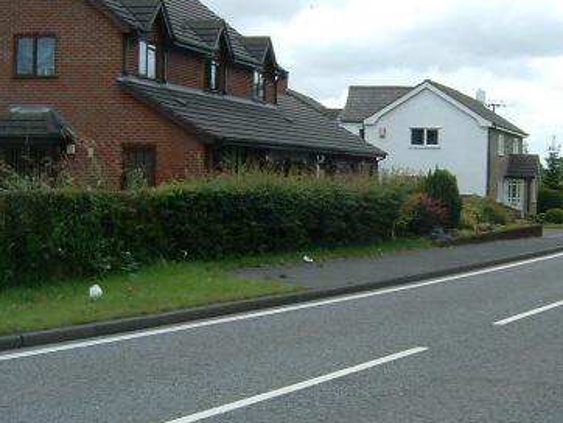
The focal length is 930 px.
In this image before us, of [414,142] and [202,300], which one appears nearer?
[202,300]

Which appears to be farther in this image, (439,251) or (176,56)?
(176,56)

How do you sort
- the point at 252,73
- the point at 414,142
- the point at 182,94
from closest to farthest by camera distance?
the point at 182,94
the point at 252,73
the point at 414,142

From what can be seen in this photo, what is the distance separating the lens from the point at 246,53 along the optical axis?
33886 mm

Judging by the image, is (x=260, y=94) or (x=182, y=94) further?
(x=260, y=94)

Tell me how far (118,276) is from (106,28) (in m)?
12.7

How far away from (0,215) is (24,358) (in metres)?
4.87

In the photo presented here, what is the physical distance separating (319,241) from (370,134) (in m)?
35.7

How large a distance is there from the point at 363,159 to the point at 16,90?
47.5 ft

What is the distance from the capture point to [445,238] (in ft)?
85.7

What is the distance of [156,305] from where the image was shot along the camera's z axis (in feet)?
42.1

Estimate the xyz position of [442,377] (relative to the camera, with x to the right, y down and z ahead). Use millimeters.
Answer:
(1520, 1565, 8690)

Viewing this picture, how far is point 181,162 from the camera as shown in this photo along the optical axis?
84.1ft

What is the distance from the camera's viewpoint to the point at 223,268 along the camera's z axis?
17.7 meters

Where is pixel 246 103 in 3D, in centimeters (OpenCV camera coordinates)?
(-121, -378, 3260)

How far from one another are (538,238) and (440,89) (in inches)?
967

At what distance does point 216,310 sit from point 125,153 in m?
13.9

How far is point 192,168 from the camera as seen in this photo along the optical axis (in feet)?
83.6

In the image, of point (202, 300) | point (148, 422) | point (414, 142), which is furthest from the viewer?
point (414, 142)

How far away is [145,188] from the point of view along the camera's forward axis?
56.7 ft

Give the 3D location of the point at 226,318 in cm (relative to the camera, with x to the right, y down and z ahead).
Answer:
(-76, 147, 1293)

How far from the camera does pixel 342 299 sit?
49.5 ft

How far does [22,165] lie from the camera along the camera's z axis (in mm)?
26640
